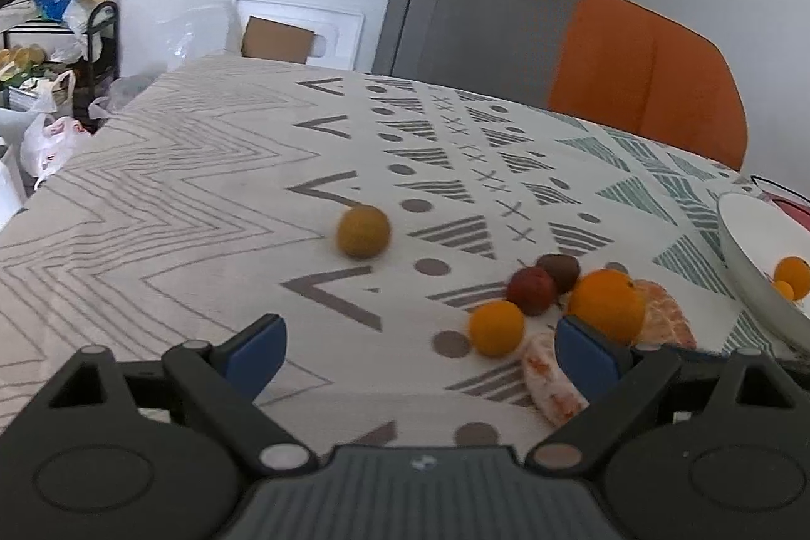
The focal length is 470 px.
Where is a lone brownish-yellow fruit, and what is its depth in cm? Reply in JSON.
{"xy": [364, 232], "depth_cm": 22.2}
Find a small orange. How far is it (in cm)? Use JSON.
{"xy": [495, 329], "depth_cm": 19.4}
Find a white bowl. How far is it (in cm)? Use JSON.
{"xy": [752, 292], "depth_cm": 26.8}
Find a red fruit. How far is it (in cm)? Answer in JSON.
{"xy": [530, 290], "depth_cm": 22.1}
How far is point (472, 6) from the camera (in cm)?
153.8
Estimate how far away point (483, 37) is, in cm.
160.5
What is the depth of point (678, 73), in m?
0.768
